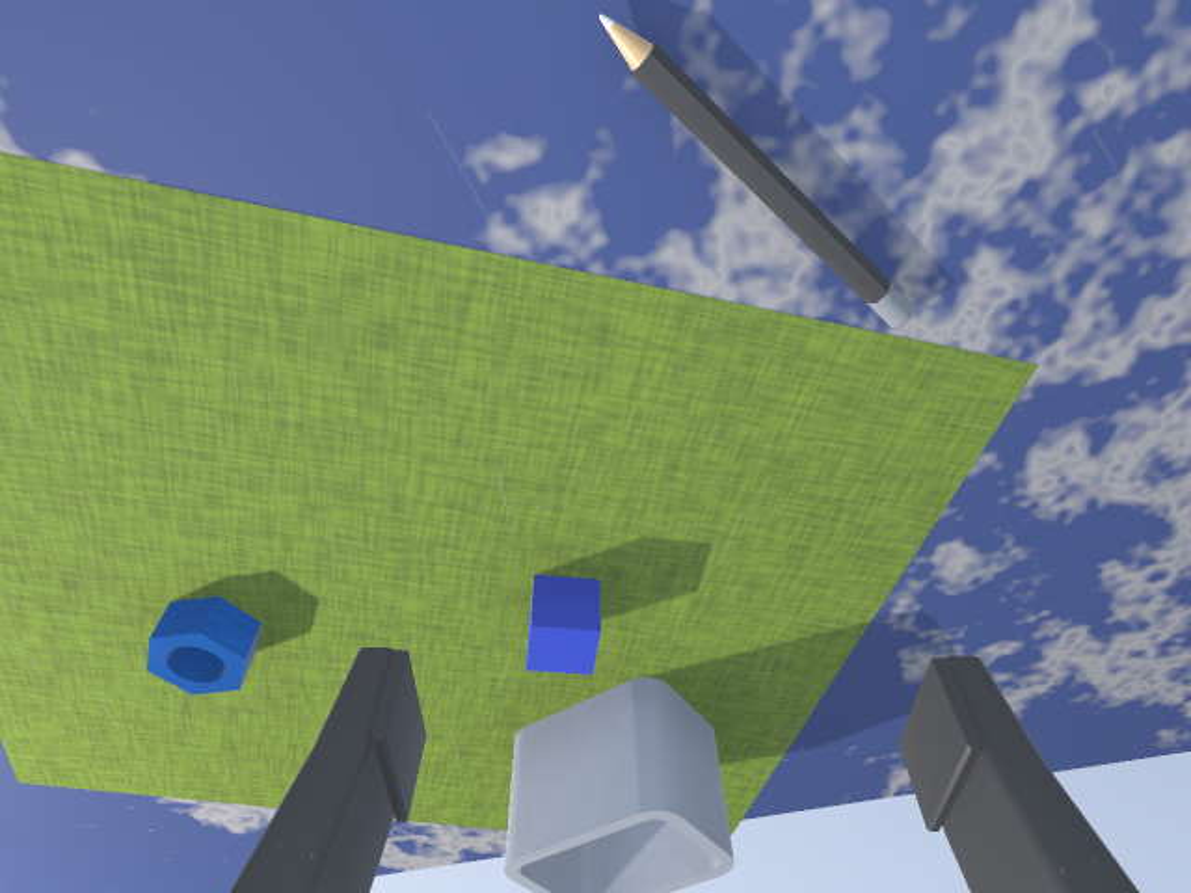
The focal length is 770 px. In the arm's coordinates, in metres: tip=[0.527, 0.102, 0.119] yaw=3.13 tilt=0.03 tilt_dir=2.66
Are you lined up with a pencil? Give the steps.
Pencil: at (758, 172)
Going straight down, the gripper lands at: (623, 290)
Offset right in the image ≈ 0.038 m
Offset up in the image ≈ 0.040 m
Image right, in the arm's axes = (cos(yaw), sin(yaw)) = (cos(3.13), sin(3.13)) = (-1.000, 0.012)
Image up, in the arm's axes = (-sin(yaw), cos(yaw)) = (-0.012, -1.000)
Move = offset right × image right + offset up × image up = 0.038 × (-1.000, 0.012) + 0.040 × (-0.012, -1.000) = (-0.038, -0.040) m
Target = tip + move = (0.527, 0.102) + (-0.038, -0.040) = (0.489, 0.062) m
Distance to move = √((-0.038)² + (-0.040)²) = 0.055 m
Lined up (within 0.02 m)? 0.055 ≥ 0.02, so no
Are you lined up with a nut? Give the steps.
Nut: at (205, 631)
Going straight down, the gripper lands at: (623, 290)
Offset right in the image ≈ -0.169 m
Offset up in the image ≈ -0.143 m
Image right, in the arm's axes = (cos(yaw), sin(yaw)) = (cos(3.13), sin(3.13)) = (-1.000, 0.012)
Image up, in the arm's axes = (-sin(yaw), cos(yaw)) = (-0.012, -1.000)
Move = offset right × image right + offset up × image up = -0.169 × (-1.000, 0.012) + (-0.143) × (-0.012, -1.000) = (0.171, 0.141) m
Target = tip + move = (0.527, 0.102) + (0.171, 0.141) = (0.698, 0.243) m
Distance to move = √(0.171² + 0.141²) = 0.222 m
Lined up (within 0.02 m)? 0.222 ≥ 0.02, so no
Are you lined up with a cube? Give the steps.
Cube: at (564, 624)
Going straight down, the gripper lands at: (623, 290)
Offset right in the image ≈ -0.021 m
Offset up in the image ≈ -0.131 m
Image right, in the arm's axes = (cos(yaw), sin(yaw)) = (cos(3.13), sin(3.13)) = (-1.000, 0.012)
Image up, in the arm's axes = (-sin(yaw), cos(yaw)) = (-0.012, -1.000)
Move = offset right × image right + offset up × image up = -0.021 × (-1.000, 0.012) + (-0.131) × (-0.012, -1.000) = (0.023, 0.131) m
Target = tip + move = (0.527, 0.102) + (0.023, 0.131) = (0.550, 0.233) m
Distance to move = √(0.023² + 0.131²) = 0.133 m
Lined up (within 0.02 m)? 0.133 ≥ 0.02, so no
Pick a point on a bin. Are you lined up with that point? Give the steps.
Bin: at (615, 786)
Going straight down, the gripper lands at: (623, 290)
Offset right in the image ≈ -0.001 m
Offset up in the image ≈ -0.209 m
Image right, in the arm's axes = (cos(yaw), sin(yaw)) = (cos(3.13), sin(3.13)) = (-1.000, 0.012)
Image up, in the arm's axes = (-sin(yaw), cos(yaw)) = (-0.012, -1.000)
Move = offset right × image right + offset up × image up = -0.001 × (-1.000, 0.012) + (-0.209) × (-0.012, -1.000) = (0.004, 0.209) m
Target = tip + move = (0.527, 0.102) + (0.004, 0.209) = (0.531, 0.311) m
Distance to move = √(0.004² + 0.209²) = 0.209 m
Lined up (within 0.02 m)? 0.209 ≥ 0.02, so no
